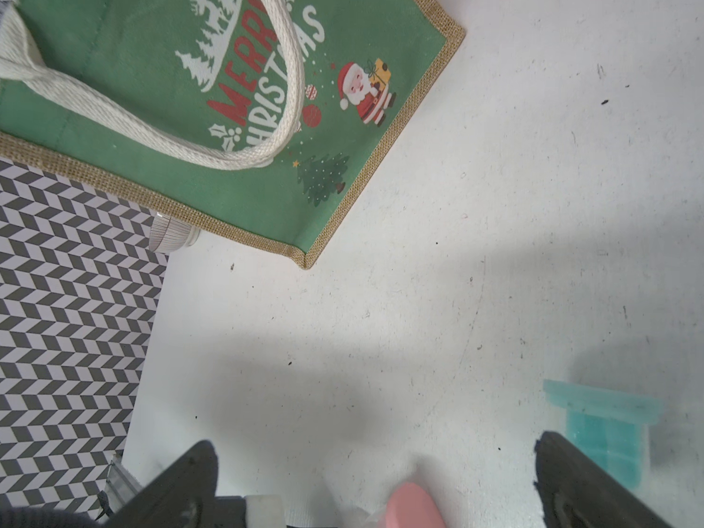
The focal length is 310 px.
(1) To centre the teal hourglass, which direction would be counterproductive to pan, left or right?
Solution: left
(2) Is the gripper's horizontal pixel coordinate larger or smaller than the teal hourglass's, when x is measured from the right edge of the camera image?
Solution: larger
